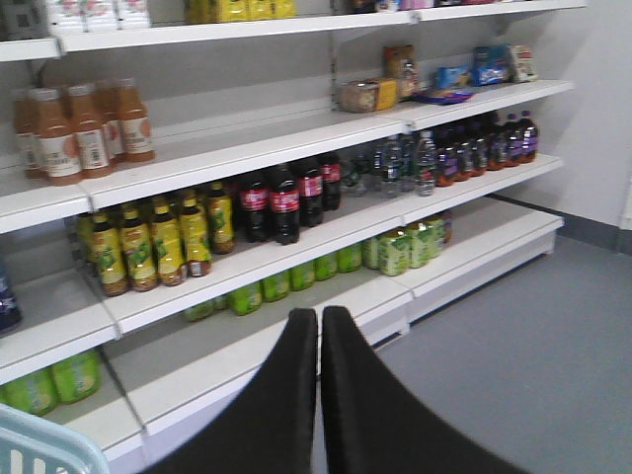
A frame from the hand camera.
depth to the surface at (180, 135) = 54 in
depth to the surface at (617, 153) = 78 in
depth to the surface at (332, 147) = 51 in
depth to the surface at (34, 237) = 49 in
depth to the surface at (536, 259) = 82 in
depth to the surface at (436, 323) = 68 in
